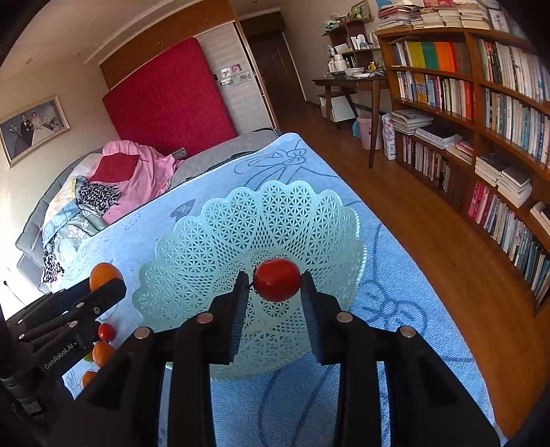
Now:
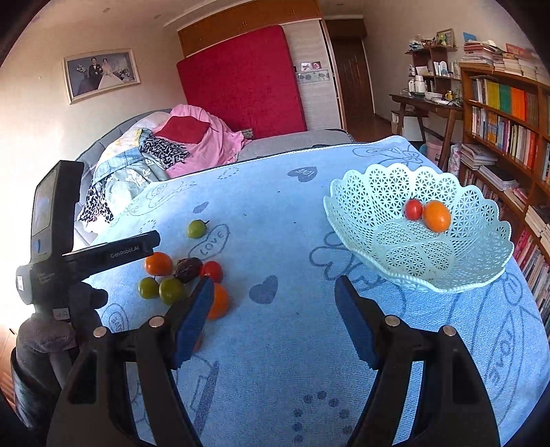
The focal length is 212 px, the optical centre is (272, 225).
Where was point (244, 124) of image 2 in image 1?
[177, 144]
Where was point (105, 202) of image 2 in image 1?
[57, 262]
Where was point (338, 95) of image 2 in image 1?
[263, 92]
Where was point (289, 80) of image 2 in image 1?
[211, 90]
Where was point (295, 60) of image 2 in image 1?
[215, 68]
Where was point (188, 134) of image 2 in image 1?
[120, 172]
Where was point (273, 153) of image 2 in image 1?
[202, 170]
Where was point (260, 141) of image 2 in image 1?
[192, 159]
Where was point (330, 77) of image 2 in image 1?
[251, 77]
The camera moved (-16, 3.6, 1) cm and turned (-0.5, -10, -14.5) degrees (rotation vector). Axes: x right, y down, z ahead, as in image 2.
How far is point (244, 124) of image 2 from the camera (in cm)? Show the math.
Match in image 1: (177, 144)
Lens distortion: too large to triangulate
Depth ≈ 287.0 cm
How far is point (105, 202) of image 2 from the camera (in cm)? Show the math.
Match in image 1: (57, 262)
Lens distortion: too large to triangulate
Depth ≈ 92.2 cm
